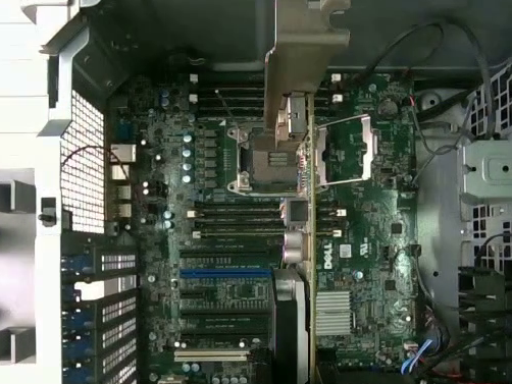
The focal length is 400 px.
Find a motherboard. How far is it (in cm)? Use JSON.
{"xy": [204, 206], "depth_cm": 40.8}
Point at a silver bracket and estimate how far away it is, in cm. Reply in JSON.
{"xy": [501, 170], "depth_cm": 33.9}
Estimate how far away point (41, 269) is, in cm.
26.0
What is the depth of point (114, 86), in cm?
35.8
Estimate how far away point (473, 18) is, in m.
0.321
